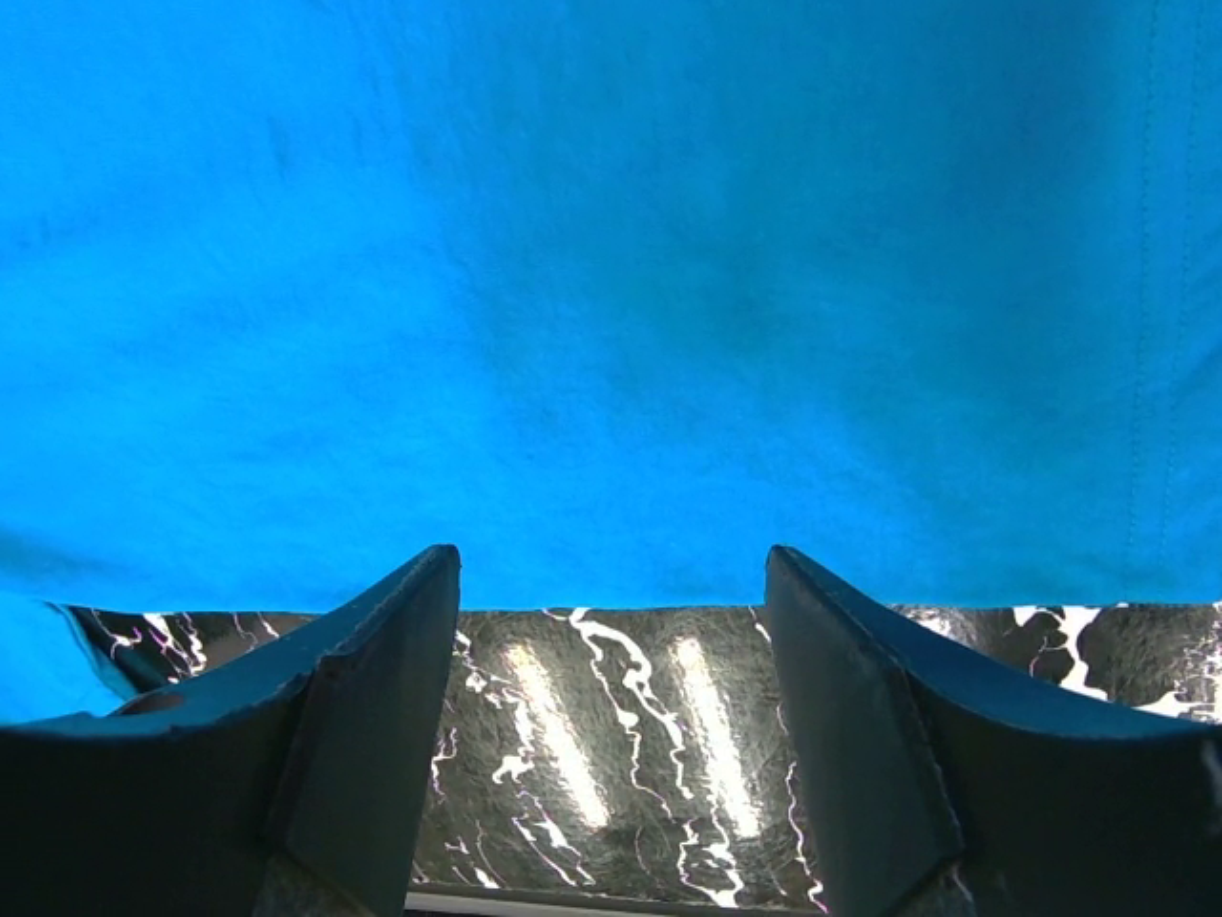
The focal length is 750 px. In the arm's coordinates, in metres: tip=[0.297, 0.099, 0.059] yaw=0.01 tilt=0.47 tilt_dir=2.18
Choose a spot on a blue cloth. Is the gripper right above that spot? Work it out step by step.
Blue cloth: pixel (617, 297)
Where the gripper would land: (664, 456)
Gap right in the image ≈ -0.012 m
Gap up in the image ≈ 0.041 m
Image right, in the arm's axes = (cos(yaw), sin(yaw)) = (cos(0.01), sin(0.01)) = (1.000, 0.010)
Image up, in the arm's axes = (-sin(yaw), cos(yaw)) = (-0.010, 1.000)
Move = gap right * image right + gap up * image up = -0.012 * (1.000, 0.010) + 0.041 * (-0.010, 1.000) = (-0.012, 0.041) m
Target = tip + move = (0.297, 0.099) + (-0.012, 0.041) = (0.285, 0.140) m
Distance to move = sqrt((-0.012)^2 + 0.041^2) = 0.043 m
Lined up (within 0.02 m)? 0.043 >= 0.02, so no
